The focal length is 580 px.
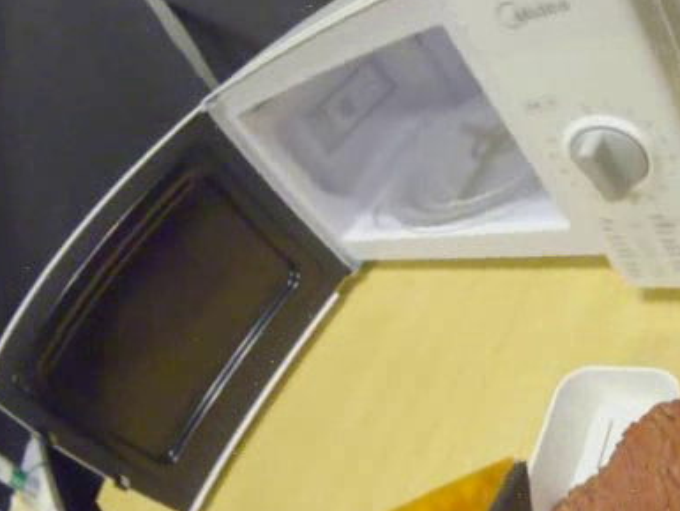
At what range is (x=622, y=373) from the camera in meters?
0.252

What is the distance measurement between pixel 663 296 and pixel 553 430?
0.134 metres

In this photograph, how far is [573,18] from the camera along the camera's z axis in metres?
0.199

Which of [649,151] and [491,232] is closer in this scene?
[649,151]

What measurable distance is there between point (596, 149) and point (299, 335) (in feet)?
1.288

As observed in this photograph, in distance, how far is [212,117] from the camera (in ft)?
1.652

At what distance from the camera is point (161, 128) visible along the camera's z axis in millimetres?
1113

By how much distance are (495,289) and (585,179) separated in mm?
182

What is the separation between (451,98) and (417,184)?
0.167 meters

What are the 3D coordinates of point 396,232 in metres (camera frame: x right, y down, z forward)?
(0.051, -0.023, 0.511)

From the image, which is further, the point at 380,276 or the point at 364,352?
the point at 380,276

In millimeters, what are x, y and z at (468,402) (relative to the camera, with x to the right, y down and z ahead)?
(83, 115, 373)

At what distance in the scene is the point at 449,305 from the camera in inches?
18.21

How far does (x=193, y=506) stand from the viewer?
50.9 centimetres

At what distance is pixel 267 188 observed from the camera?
0.542 m

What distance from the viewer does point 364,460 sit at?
16.01 inches

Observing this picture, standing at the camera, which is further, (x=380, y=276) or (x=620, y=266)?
(x=380, y=276)
